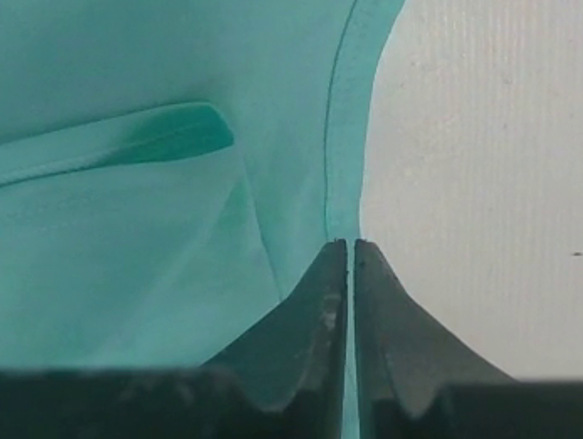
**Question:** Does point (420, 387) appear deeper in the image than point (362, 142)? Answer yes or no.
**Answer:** No

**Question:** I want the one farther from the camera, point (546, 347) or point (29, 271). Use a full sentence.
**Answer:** Comparing point (546, 347) with point (29, 271), the object at greater depth is point (546, 347).

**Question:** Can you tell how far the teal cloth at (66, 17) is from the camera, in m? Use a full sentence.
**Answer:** The range from the camera to the teal cloth at (66, 17) is 0.200 m.

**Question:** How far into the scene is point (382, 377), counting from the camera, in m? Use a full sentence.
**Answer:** From the lens, point (382, 377) is about 0.077 m away.

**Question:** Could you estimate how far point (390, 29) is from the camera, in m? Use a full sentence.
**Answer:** Measured from the camera, point (390, 29) is 0.222 m away.

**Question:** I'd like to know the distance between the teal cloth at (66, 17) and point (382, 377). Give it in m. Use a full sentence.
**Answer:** In the real scene, the teal cloth at (66, 17) and point (382, 377) are separated by 0.165 m, point to point.

